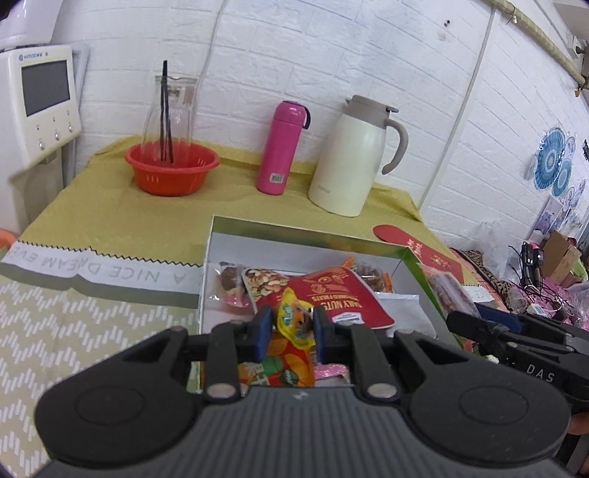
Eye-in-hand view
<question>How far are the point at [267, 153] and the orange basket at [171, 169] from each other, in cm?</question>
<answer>approximately 21.3 cm</answer>
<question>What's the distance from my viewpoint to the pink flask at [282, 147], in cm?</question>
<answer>approximately 52.7 cm</answer>
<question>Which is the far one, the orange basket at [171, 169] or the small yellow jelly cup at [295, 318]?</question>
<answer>the orange basket</answer>
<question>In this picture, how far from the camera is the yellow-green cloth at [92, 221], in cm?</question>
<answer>approximately 31.3 cm</answer>
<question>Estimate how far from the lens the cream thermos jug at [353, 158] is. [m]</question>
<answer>approximately 0.535 m</answer>
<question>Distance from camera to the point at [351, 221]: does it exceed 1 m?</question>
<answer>no</answer>
